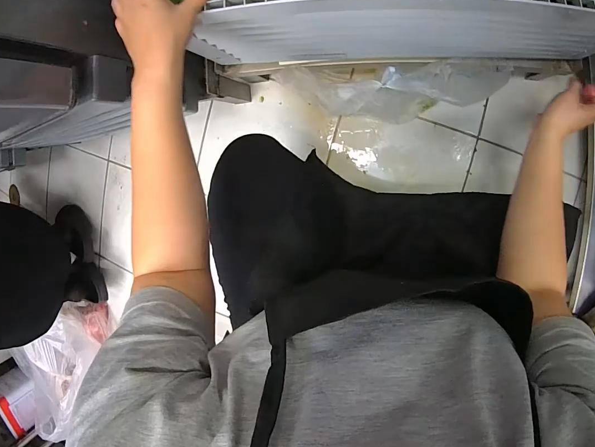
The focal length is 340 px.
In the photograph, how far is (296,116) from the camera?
0.72 m

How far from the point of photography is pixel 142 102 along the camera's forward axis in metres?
0.27

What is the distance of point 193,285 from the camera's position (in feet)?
0.98

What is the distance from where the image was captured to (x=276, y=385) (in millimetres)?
170

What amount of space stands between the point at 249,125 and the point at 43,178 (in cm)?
81.7

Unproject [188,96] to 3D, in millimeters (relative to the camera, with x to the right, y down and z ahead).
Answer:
(-181, -205, 513)

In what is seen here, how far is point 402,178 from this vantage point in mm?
693

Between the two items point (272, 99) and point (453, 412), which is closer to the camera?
point (453, 412)

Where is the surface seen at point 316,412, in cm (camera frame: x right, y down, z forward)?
(0.9, 10.3, 16.5)

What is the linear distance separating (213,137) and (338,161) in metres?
0.30

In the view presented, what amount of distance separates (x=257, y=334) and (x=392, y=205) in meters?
0.34

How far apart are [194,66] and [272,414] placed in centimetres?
52.8

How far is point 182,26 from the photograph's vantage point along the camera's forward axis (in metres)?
0.26

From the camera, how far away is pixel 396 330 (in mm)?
214

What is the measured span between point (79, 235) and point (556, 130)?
1.03m

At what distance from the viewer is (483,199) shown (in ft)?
1.61

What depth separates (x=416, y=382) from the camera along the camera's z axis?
0.19 metres

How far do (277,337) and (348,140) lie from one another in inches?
22.41

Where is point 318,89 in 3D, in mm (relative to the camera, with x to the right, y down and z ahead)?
(36, -234, 565)
